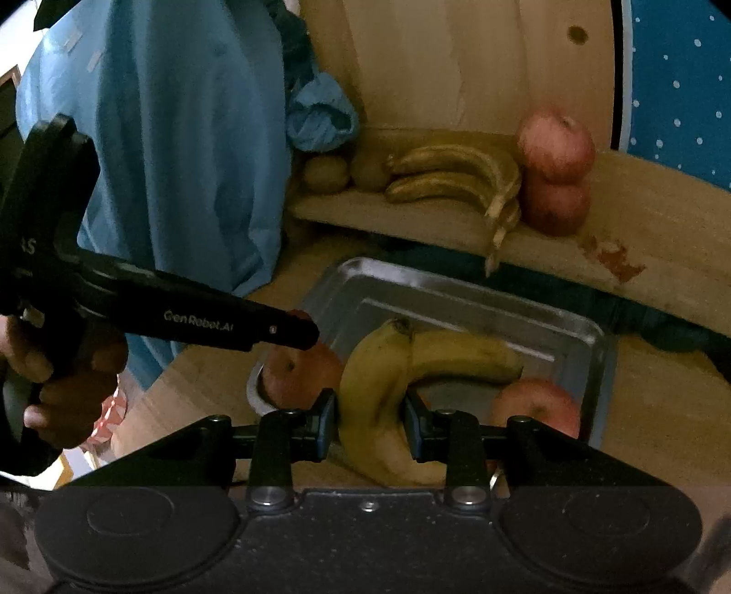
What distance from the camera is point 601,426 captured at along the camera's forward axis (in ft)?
0.650

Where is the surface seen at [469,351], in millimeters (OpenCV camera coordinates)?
(78, 28, 256)

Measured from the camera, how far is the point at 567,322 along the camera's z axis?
266 millimetres

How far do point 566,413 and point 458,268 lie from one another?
176mm

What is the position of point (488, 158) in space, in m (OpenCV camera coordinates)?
(0.108, -0.143, 0.275)

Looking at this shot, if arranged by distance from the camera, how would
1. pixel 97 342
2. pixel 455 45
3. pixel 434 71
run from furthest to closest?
pixel 434 71 → pixel 455 45 → pixel 97 342

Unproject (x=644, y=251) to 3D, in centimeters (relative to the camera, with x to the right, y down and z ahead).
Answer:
(25.0, -5.7, 23.2)

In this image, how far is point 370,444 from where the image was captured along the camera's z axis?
129 millimetres

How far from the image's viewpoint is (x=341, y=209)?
37.7 centimetres

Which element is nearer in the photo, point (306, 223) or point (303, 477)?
point (303, 477)

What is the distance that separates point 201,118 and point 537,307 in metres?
0.397

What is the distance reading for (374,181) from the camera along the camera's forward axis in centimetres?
36.4

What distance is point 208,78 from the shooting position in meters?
0.282

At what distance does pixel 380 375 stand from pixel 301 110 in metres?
0.348

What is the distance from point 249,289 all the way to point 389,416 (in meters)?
0.331

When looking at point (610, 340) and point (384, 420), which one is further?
point (610, 340)

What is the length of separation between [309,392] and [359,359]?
0.387 feet

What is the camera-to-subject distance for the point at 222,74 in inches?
11.34

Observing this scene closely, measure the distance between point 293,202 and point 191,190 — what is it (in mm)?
133

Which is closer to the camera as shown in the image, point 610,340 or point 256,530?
point 256,530

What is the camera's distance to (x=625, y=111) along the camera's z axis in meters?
0.206

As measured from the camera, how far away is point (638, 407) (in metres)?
0.211

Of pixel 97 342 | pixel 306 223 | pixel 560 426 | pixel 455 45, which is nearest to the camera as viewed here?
pixel 97 342
